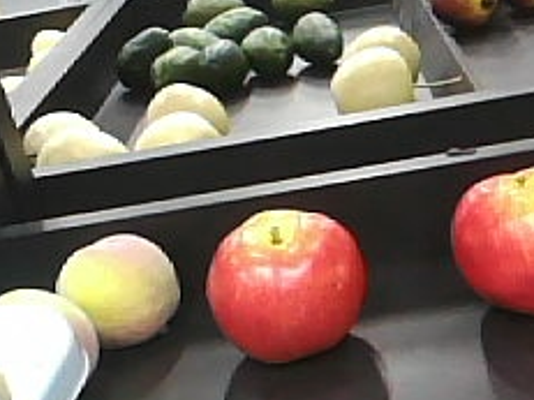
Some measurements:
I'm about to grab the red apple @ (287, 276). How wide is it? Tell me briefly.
Approximately 9.8 cm.

